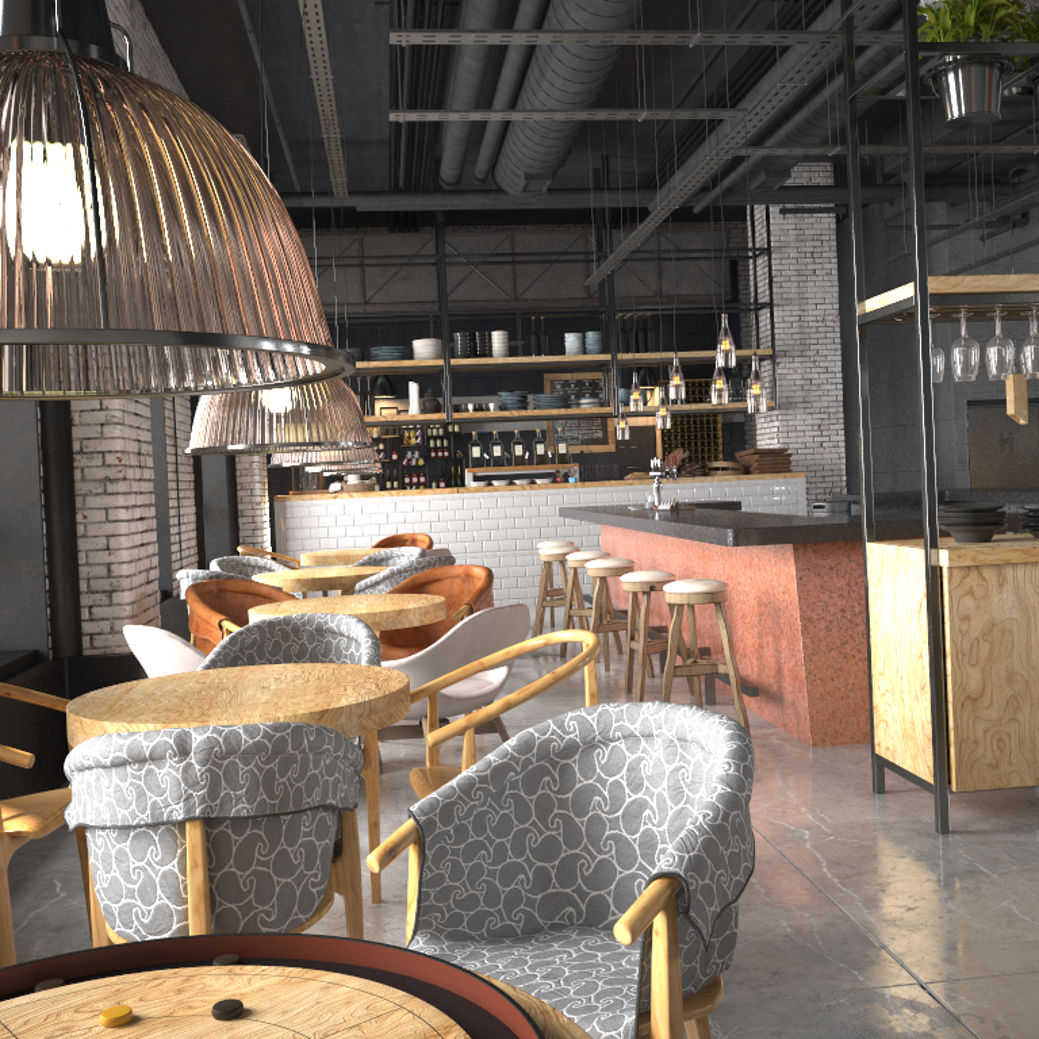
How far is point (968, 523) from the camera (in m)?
4.642
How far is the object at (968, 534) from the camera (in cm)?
467.9
